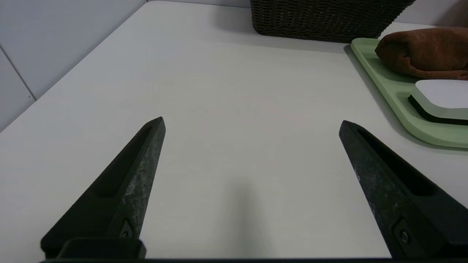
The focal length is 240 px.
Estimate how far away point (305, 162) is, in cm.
22.9
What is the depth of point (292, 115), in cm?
27.9
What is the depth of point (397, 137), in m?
0.263
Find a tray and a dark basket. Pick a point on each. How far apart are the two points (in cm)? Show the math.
Tray: pixel (442, 134), depth ≈ 26.8 cm
Dark basket: pixel (325, 20), depth ≈ 40.6 cm
Offset across the image ≈ 21.3 cm
Depth offset = 40.6 - 26.8 = 13.8 cm
Total distance = √(offset across the image² + depth offset²) = √(21.3² + 13.8²) = 25.4 cm
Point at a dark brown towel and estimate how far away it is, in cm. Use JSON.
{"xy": [425, 53], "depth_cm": 32.2}
